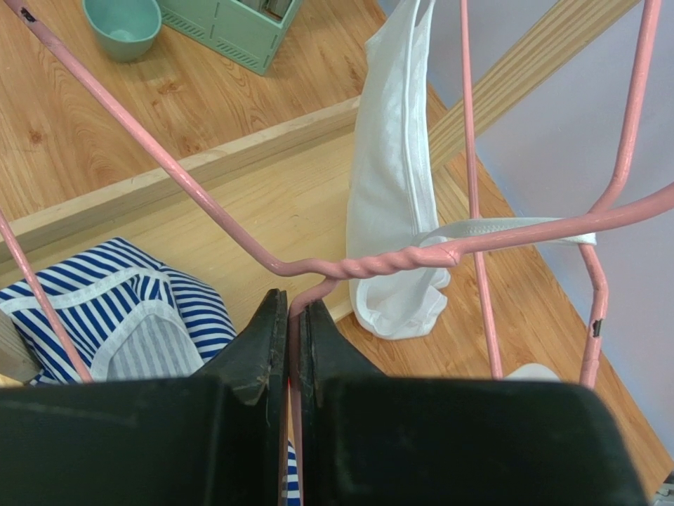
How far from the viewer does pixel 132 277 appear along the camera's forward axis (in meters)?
0.371

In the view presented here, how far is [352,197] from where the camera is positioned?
0.384 metres

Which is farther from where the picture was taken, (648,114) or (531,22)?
(531,22)

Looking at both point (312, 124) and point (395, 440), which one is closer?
point (395, 440)

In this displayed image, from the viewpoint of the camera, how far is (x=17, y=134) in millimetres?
464

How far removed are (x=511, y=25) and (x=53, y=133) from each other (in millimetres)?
615

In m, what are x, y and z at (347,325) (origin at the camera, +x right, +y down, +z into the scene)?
(0.012, 0.088, 0.551)

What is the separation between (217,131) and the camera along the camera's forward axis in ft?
1.871

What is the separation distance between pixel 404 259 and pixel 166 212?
44.9cm

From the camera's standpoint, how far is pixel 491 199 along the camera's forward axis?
0.732m

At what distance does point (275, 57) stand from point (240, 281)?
34.9 centimetres

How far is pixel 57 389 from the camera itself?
0.107 feet

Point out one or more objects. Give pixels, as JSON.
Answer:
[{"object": "pink hanger", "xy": [361, 264]}]

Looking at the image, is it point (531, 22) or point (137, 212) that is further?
point (531, 22)

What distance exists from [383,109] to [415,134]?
3.3cm

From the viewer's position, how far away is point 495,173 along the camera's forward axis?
750 millimetres

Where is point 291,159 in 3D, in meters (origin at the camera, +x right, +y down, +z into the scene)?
(-0.061, -0.123, 0.595)

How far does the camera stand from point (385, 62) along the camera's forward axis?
354mm
